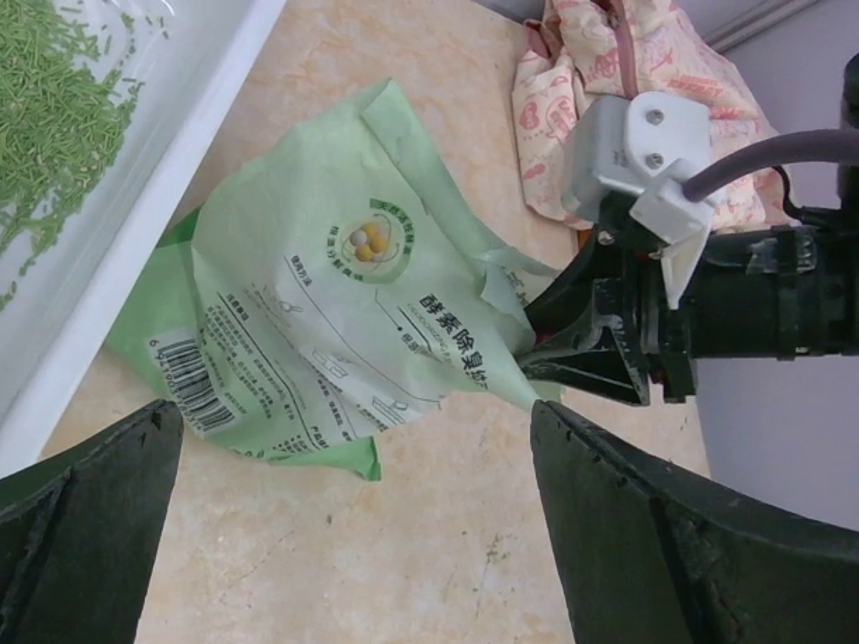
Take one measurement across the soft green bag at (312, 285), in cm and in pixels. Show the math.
Actual span ≈ 16.3 cm
Endpoints: (224, 182), (421, 413)
Span in the image = √((421 − 224)² + (413 − 182)²) = 304 px
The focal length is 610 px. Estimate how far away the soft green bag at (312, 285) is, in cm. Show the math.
Depth = focal length × actual span ÷ span in the image = 610 × 16.3 ÷ 304 = 32.7 cm
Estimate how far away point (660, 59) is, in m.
0.644
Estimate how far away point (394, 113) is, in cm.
30.1
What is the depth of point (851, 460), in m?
0.734
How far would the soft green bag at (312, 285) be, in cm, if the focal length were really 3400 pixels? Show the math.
Depth = focal length × actual span ÷ span in the image = 3400 × 16.3 ÷ 304 = 182.3 cm
